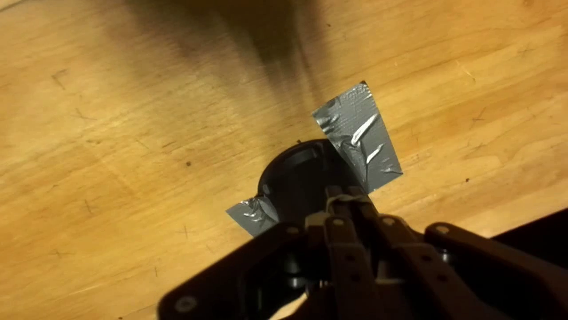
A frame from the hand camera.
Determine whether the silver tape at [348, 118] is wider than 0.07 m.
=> No
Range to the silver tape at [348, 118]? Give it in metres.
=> 0.273
